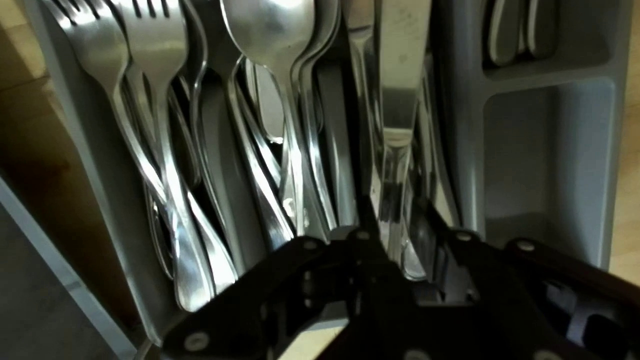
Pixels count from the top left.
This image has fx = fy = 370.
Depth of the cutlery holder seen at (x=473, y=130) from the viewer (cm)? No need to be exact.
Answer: 17
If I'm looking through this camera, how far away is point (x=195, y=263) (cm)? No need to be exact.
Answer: 20
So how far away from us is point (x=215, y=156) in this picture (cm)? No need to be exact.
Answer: 18
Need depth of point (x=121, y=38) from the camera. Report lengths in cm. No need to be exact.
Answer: 15
